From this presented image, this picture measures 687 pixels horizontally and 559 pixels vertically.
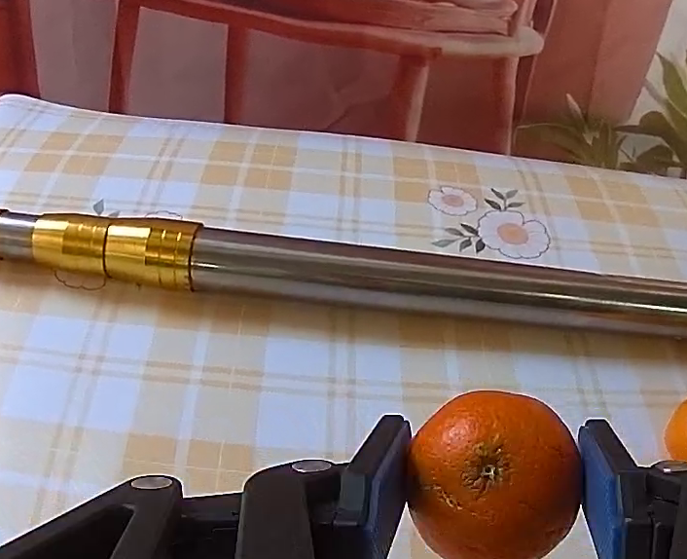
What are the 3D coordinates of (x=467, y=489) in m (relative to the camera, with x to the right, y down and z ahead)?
(0.022, 0.038, 0.128)

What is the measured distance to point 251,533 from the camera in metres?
0.087

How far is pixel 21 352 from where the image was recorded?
0.289m

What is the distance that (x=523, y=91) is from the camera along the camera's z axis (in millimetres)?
702

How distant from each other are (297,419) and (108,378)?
3.11 inches

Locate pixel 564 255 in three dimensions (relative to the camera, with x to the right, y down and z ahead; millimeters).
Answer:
(114, -12, 365)

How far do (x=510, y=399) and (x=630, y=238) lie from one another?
0.278m

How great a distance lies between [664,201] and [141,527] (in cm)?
40.4

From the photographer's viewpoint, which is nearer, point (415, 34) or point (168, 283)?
point (168, 283)

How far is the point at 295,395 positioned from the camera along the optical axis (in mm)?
287

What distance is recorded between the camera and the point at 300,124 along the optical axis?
0.757 metres

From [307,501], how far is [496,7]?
0.636 meters

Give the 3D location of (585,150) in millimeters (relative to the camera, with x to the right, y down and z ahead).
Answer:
(254, -138, 738)

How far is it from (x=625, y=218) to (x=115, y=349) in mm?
283

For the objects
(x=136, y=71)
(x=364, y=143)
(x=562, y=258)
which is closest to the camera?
(x=562, y=258)

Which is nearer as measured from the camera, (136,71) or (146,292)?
(146,292)

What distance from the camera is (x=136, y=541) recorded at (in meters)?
0.084

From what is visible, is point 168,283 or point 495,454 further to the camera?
point 168,283

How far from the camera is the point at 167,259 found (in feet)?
1.008

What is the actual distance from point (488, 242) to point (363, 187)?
7.5 centimetres

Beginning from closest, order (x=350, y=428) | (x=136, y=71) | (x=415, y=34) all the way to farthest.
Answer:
(x=350, y=428) → (x=415, y=34) → (x=136, y=71)

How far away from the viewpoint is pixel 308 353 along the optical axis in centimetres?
30.3

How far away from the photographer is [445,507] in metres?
0.129
